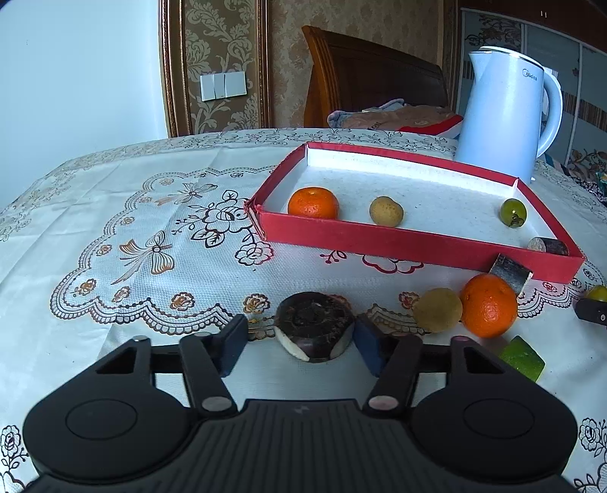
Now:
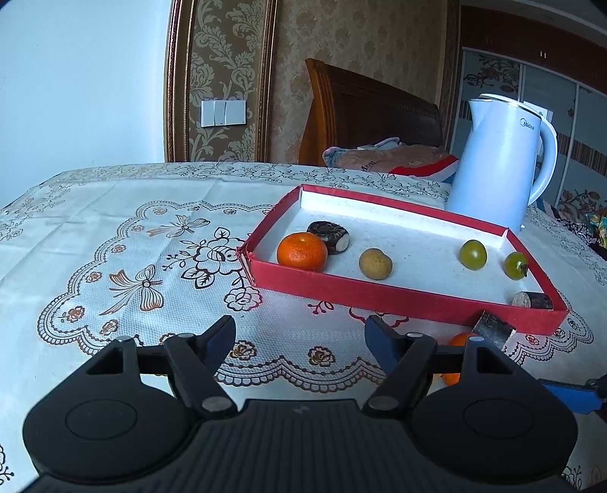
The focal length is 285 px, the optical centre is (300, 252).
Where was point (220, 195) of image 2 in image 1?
[226, 161]
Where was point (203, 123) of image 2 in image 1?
[204, 97]
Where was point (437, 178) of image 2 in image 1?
[444, 135]
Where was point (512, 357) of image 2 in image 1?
[530, 304]
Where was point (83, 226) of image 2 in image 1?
[91, 205]
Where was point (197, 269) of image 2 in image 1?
[207, 230]
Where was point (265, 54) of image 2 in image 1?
[260, 24]
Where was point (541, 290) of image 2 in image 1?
[555, 237]
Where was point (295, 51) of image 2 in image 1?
[290, 19]
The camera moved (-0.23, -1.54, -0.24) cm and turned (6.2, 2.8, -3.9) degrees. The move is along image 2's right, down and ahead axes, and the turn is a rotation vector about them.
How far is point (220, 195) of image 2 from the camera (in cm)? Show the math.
Same point in image 1: (226, 161)
Lens distortion: too large to triangulate
Depth: about 42.2 cm
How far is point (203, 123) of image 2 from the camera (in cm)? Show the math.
Same point in image 1: (204, 97)
Lens distortion: too large to triangulate
Depth: about 82.0 cm
